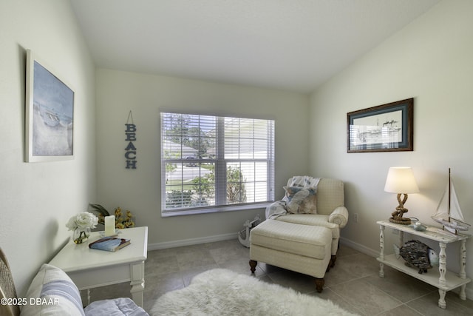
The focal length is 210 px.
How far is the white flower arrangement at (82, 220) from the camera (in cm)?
148.9
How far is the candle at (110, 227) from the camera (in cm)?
172.1
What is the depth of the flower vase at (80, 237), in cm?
158.0
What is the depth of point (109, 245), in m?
1.49
